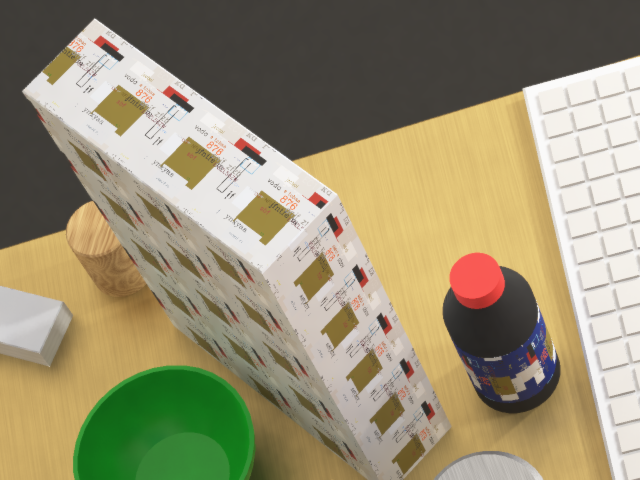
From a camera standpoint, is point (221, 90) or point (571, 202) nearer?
point (571, 202)

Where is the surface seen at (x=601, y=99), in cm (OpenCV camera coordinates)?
(18.0, -9.0, 175.0)

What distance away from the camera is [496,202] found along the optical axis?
1.749 m

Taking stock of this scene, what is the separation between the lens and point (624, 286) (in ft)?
5.503

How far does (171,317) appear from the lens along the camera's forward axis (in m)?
1.745

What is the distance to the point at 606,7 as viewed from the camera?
282.5 cm

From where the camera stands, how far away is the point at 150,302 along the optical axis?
177.8 cm

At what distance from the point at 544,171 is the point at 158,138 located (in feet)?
1.123

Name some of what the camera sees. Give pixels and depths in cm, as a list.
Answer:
- box (242,252): 143.3 cm

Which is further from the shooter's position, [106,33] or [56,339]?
[56,339]

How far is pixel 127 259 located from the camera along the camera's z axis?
1754 millimetres

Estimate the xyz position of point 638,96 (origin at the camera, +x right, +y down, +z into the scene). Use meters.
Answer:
(0.203, -0.091, 1.741)

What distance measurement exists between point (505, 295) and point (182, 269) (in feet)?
0.616

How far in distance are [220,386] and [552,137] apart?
26.7 centimetres

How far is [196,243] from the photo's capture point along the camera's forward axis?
1.492 m

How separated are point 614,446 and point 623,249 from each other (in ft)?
0.433

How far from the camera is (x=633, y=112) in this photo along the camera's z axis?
5.707ft
